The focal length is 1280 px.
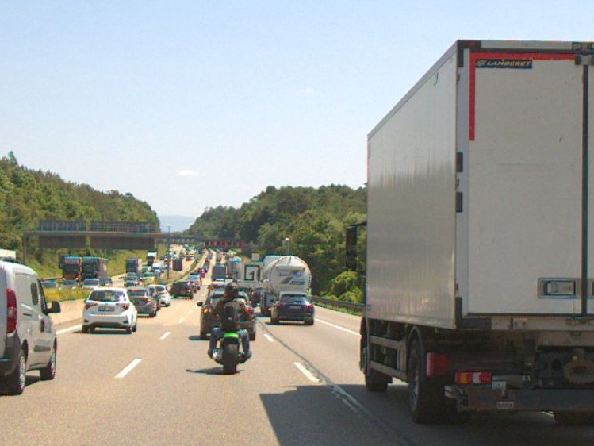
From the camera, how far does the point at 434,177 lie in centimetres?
1421

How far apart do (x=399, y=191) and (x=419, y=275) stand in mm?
1934

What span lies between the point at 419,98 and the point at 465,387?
3.84m

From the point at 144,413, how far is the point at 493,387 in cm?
485

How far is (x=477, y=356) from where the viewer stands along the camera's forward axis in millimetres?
14423

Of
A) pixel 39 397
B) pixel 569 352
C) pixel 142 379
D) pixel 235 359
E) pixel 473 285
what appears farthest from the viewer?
pixel 235 359

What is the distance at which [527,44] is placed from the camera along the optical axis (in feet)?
40.7

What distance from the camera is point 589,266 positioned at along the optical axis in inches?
487

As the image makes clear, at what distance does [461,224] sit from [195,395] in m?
7.17

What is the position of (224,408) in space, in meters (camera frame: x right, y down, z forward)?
(-0.96, 2.33, 16.78)

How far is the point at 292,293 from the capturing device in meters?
58.1

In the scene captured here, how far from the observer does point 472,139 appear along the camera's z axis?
40.4 feet

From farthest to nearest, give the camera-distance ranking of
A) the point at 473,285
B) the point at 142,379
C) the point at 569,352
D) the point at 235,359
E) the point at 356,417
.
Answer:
the point at 235,359 > the point at 142,379 > the point at 356,417 > the point at 569,352 > the point at 473,285

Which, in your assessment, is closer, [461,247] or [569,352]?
[461,247]

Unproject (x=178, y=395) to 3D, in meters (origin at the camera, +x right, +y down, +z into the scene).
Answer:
(-1.74, 2.40, 18.56)

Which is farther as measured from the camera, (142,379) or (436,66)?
(142,379)

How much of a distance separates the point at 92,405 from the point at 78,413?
1.24 meters

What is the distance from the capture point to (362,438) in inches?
535

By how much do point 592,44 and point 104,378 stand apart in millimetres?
11663

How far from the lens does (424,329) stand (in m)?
15.1

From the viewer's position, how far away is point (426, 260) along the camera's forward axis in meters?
14.9

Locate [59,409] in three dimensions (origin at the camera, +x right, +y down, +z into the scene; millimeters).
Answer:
(-3036, 2263, 16143)

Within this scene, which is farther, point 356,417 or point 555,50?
point 356,417
